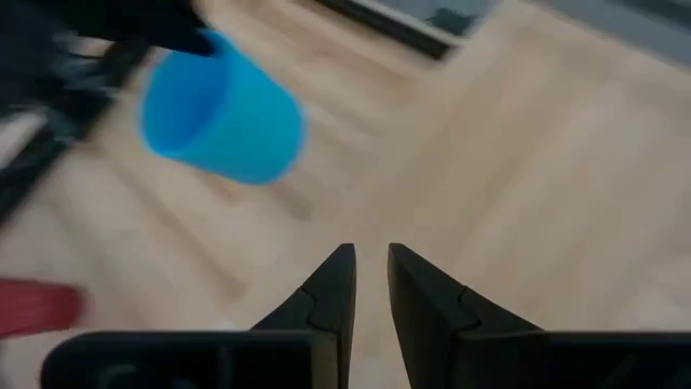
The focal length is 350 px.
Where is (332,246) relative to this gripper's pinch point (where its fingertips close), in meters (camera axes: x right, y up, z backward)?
(-0.019, -0.019, -0.161)

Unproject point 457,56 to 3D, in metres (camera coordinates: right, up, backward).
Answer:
(0.094, 0.117, -0.287)

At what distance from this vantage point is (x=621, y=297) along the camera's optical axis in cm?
21.3

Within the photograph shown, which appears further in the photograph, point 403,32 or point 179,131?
point 403,32

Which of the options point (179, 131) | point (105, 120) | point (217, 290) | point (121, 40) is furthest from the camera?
point (105, 120)

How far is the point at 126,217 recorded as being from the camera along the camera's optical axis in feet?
1.710

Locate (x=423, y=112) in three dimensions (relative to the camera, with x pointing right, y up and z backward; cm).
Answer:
(6.5, 6.9, -28.1)

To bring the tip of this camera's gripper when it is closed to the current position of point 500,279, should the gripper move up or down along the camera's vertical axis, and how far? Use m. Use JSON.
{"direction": "down", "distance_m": 0.036}

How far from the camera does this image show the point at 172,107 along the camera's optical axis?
0.240 meters

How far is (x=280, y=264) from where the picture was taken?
276mm

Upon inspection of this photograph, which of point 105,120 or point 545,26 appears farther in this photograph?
point 105,120

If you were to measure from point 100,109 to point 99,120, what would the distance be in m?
0.019

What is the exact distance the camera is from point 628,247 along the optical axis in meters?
0.219

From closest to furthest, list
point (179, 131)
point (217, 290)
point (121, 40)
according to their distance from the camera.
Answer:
point (121, 40) < point (179, 131) < point (217, 290)

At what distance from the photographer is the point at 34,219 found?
0.572 m

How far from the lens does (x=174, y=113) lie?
0.790 ft

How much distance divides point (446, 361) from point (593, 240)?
0.216 m

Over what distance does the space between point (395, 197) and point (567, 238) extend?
11.8cm

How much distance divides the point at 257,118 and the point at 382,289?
14.6cm

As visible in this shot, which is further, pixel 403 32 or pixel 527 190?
pixel 403 32

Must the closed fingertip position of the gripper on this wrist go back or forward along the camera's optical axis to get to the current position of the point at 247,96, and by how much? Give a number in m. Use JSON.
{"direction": "forward", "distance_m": 0.106}

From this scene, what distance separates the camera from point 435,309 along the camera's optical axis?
67 mm

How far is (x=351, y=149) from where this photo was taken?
456 millimetres

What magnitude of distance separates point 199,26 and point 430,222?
0.677 ft

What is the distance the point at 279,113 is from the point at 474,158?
147 mm

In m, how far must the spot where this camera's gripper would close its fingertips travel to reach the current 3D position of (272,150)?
0.155

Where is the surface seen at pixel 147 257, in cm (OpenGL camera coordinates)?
(-27.7, -8.4, -49.1)
